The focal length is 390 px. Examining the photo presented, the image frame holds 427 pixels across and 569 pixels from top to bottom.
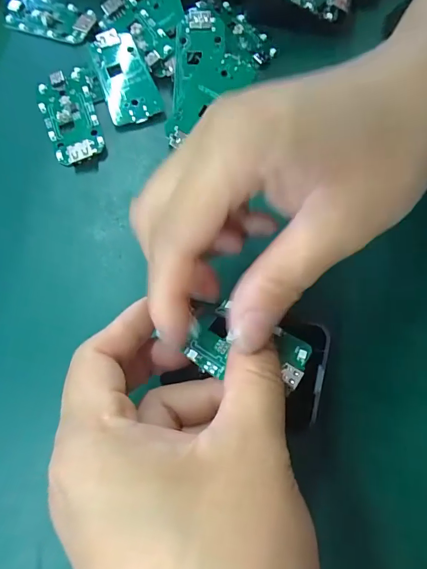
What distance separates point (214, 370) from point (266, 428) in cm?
4.2

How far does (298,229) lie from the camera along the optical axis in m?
0.128

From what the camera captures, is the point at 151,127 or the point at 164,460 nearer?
the point at 164,460

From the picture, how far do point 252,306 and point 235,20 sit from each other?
0.227m

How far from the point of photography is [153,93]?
0.238 metres

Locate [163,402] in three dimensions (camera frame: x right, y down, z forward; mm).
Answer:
(-19, 46, 152)

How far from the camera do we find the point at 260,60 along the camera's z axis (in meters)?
0.252

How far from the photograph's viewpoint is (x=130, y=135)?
23.5 cm

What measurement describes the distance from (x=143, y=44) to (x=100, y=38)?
0.026 metres

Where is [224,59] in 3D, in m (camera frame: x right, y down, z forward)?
(0.006, -0.130, 0.228)

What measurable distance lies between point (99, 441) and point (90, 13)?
0.906 ft

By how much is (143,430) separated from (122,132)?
18.4 centimetres

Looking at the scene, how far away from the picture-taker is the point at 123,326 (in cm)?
15.0

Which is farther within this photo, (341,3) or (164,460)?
(341,3)

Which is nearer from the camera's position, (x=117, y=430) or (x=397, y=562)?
(x=117, y=430)

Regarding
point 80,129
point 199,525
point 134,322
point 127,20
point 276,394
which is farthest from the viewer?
point 127,20

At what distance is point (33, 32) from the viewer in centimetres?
26.2

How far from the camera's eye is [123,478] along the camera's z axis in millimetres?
100

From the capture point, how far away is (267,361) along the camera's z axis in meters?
0.135

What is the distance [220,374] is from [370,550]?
106mm

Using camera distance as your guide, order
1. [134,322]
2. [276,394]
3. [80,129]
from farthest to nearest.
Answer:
1. [80,129]
2. [134,322]
3. [276,394]

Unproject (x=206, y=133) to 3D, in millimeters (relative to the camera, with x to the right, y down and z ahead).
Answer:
(-2, -46, 119)

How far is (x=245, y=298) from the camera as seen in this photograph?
0.133 m
